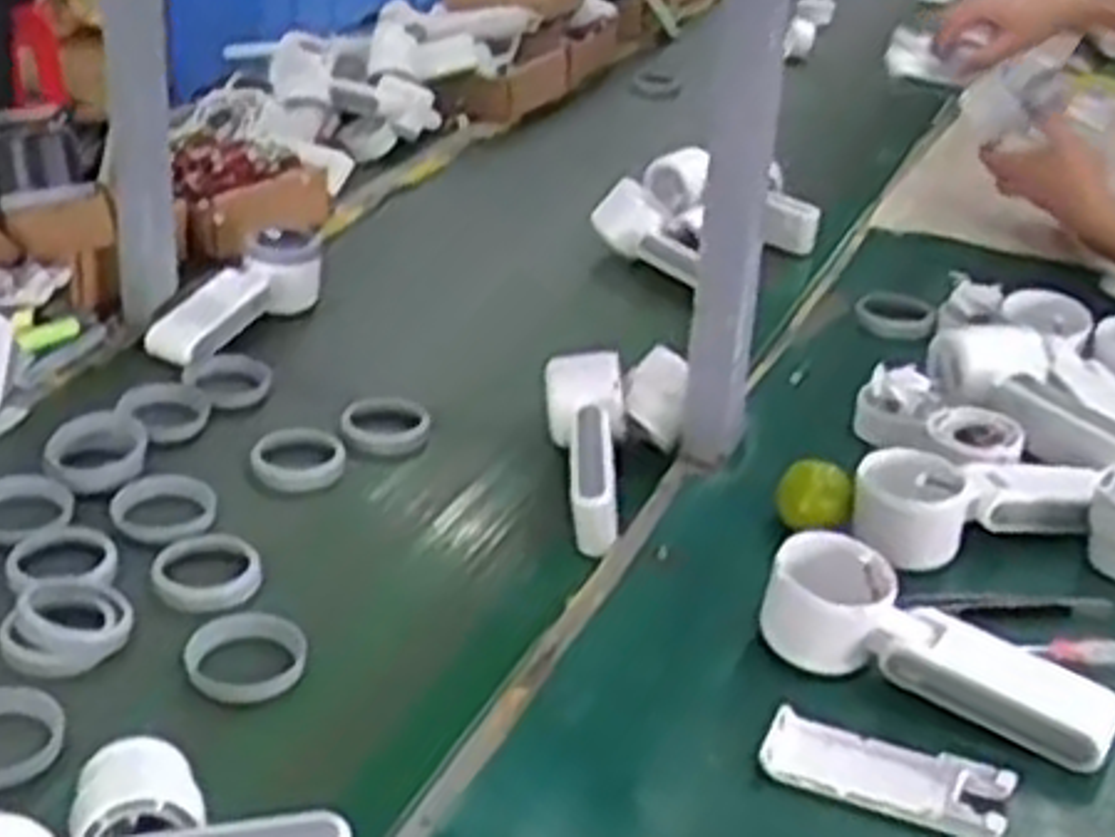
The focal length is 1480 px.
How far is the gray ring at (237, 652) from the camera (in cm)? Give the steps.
Edge pixels: (181, 657), (308, 657)
True span ≈ 6.4 cm
Apparent span = 308 - 181 = 127 px
Depth = focal length × true span / apparent span = 1480 × 6.4 / 127 = 74.6 cm
